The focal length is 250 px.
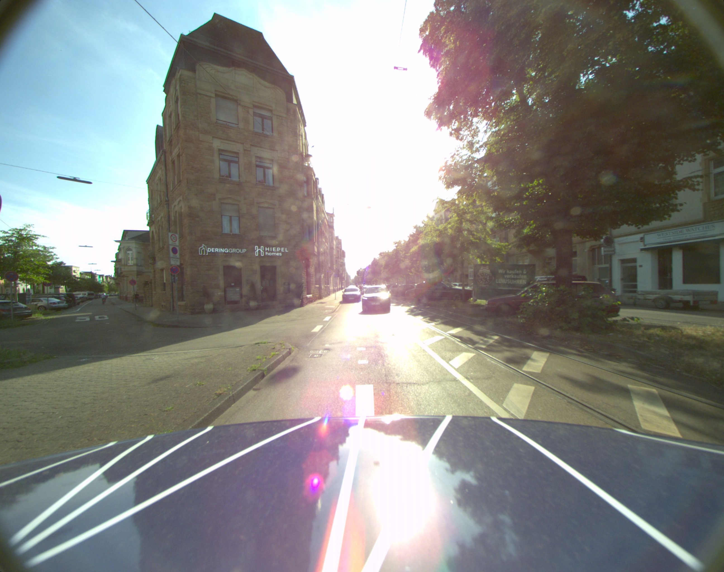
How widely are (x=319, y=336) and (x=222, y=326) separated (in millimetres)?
6021

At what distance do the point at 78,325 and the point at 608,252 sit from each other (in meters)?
34.1

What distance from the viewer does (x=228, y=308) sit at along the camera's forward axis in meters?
16.9

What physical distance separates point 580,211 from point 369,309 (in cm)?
1256

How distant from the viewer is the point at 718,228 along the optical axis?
12595mm

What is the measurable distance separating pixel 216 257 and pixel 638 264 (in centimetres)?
2694

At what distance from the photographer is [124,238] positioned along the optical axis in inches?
1840

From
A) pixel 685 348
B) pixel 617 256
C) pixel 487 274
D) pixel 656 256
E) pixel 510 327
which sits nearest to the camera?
pixel 685 348

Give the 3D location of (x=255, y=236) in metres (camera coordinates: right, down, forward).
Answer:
(-7.33, -3.55, 17.34)

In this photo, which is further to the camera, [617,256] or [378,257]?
[378,257]

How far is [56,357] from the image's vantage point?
6827 millimetres

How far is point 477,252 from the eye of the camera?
1476 cm

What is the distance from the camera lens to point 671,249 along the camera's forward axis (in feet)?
47.4

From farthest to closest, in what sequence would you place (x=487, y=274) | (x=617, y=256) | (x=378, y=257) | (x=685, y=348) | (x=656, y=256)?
(x=378, y=257) → (x=617, y=256) → (x=656, y=256) → (x=487, y=274) → (x=685, y=348)

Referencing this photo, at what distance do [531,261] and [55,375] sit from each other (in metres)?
31.6

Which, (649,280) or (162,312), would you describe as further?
(162,312)

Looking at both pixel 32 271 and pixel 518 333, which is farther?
pixel 32 271

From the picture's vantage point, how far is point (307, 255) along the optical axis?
67.6 ft

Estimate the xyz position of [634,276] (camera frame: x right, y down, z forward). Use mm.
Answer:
(18644, -868, 17492)

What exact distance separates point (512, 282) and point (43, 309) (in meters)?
42.0

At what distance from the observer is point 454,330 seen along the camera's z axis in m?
8.75

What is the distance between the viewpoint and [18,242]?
17.8 meters

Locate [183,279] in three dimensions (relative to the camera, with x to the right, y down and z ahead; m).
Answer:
(-12.96, -0.69, 18.33)
